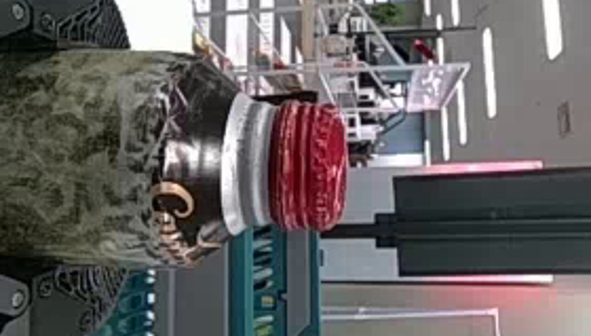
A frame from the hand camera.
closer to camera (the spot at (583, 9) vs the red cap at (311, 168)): the red cap at (311, 168)
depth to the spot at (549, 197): 1.4 m
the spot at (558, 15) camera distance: 4.0 m
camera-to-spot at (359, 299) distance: 2.2 m
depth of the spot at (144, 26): 0.7 m
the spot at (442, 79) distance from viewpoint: 1.8 m
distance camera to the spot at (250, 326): 0.3 m
